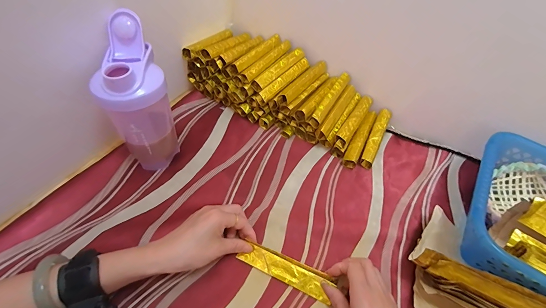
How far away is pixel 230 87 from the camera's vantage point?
501mm

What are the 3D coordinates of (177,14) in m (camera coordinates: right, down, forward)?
(-0.157, -0.230, 0.447)

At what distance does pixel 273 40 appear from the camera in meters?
0.525

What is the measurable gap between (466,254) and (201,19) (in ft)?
1.838

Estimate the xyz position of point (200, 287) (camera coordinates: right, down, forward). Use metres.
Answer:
(-0.087, 0.161, 0.328)

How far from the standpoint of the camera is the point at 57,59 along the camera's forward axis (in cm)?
32.8

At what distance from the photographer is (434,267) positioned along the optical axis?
11.91 inches

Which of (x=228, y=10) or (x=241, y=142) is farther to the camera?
(x=228, y=10)

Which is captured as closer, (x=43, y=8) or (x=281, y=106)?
(x=43, y=8)

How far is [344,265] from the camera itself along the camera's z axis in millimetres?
323

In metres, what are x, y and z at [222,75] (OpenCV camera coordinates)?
(-0.094, -0.146, 0.503)

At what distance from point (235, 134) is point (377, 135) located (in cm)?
25.4

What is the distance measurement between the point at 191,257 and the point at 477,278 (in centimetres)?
30.8

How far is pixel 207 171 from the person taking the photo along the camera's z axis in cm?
43.9

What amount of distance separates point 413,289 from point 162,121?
41.9cm

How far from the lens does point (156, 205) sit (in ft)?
1.296

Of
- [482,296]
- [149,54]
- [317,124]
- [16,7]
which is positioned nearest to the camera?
[16,7]

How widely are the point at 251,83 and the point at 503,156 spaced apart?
0.428 m

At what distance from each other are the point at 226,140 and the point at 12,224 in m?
0.307

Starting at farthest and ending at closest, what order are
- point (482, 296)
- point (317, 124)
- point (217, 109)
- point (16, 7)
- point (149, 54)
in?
point (217, 109)
point (317, 124)
point (149, 54)
point (482, 296)
point (16, 7)

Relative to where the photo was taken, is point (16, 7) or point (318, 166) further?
point (318, 166)

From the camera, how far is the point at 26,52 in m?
0.295

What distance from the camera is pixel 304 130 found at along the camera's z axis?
0.485m
